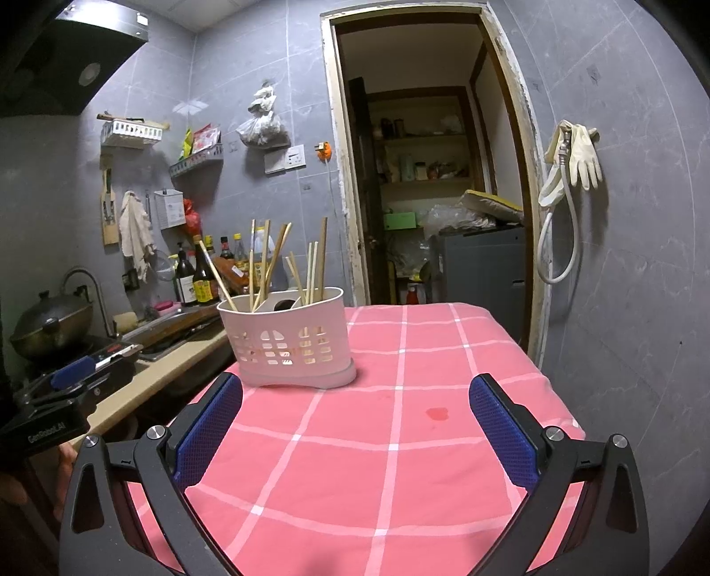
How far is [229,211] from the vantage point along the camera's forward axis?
1.045 meters

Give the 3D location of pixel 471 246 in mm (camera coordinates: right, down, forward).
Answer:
(573, -241, 1218)

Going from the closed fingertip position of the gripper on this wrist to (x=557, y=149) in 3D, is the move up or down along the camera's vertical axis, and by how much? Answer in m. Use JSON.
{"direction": "up", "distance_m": 0.508}

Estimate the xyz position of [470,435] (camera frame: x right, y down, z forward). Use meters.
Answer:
(0.121, 0.144, 0.235)

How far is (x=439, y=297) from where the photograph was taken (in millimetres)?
1551

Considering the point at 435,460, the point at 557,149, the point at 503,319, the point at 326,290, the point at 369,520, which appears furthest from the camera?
the point at 503,319

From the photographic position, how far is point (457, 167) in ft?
6.358

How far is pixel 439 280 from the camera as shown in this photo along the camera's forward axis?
4.827 ft

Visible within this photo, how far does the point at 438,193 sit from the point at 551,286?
1.474 metres

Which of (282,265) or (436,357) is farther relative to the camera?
(282,265)

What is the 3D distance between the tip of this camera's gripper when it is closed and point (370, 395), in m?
0.229

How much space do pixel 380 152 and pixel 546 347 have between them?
1854 mm

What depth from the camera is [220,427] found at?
83 mm

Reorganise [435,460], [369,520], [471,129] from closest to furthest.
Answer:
[369,520] < [435,460] < [471,129]

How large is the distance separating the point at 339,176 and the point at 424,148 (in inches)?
57.21

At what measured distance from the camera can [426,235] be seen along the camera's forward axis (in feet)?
4.849

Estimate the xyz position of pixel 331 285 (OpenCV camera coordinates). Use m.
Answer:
(-0.079, -0.040, 1.038)

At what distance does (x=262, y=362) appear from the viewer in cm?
36.5

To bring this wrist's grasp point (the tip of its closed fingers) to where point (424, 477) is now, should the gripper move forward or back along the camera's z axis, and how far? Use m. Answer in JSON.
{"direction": "forward", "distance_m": 0.067}

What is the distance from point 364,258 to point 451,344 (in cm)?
65.5

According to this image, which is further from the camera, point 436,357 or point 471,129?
point 471,129

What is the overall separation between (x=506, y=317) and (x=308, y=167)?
3.887ft

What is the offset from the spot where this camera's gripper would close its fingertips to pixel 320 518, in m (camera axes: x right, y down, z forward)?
(-0.027, 0.144, 0.036)

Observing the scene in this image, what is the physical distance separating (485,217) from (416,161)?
103.3 centimetres

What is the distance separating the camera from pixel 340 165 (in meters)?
0.914

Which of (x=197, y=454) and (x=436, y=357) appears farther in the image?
(x=436, y=357)

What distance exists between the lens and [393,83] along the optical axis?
5.724 feet
